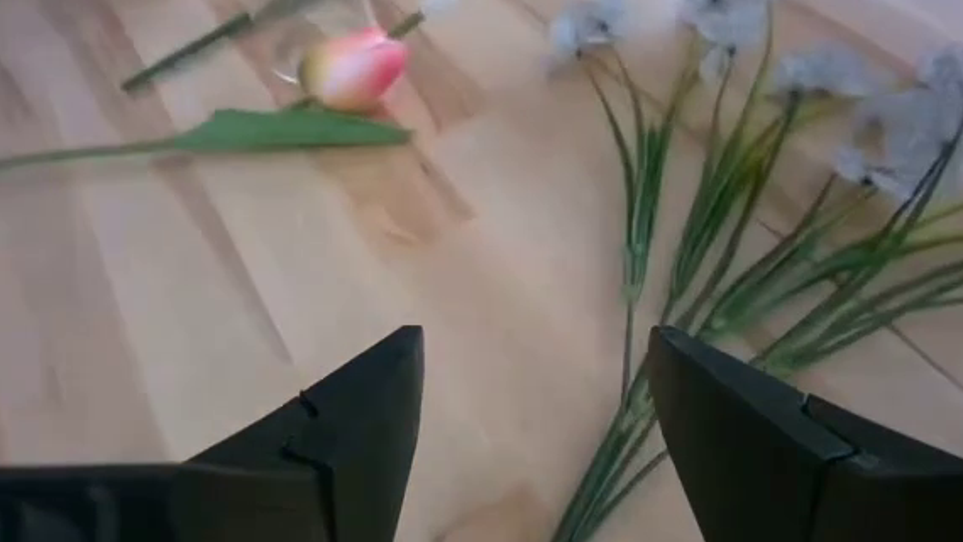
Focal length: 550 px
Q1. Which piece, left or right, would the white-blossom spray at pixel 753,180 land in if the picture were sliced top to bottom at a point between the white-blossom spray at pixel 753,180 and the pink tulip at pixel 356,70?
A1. right

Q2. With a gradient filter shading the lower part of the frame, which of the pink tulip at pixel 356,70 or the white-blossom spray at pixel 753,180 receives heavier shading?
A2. the white-blossom spray

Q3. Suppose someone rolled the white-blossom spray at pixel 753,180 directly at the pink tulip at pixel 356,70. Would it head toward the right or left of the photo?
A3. left

